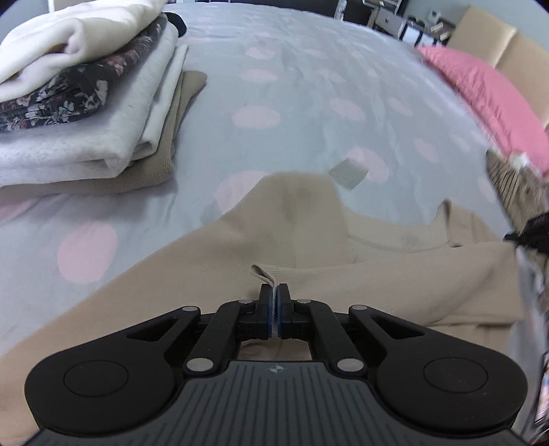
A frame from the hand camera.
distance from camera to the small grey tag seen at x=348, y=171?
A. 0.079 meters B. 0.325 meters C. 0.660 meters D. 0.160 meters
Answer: B
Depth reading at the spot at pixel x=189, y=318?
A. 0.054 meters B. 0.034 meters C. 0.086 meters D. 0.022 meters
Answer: C
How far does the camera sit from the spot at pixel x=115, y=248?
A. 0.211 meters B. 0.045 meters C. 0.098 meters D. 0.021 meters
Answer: A
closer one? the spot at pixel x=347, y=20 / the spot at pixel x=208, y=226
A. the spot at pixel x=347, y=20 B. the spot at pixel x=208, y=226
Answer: B
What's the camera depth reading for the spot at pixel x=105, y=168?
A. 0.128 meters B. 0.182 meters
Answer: B
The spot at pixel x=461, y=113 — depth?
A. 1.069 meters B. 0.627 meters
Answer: B
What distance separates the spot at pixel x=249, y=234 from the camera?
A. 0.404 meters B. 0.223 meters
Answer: B
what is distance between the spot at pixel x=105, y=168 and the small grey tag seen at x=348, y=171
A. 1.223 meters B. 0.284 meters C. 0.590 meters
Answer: B
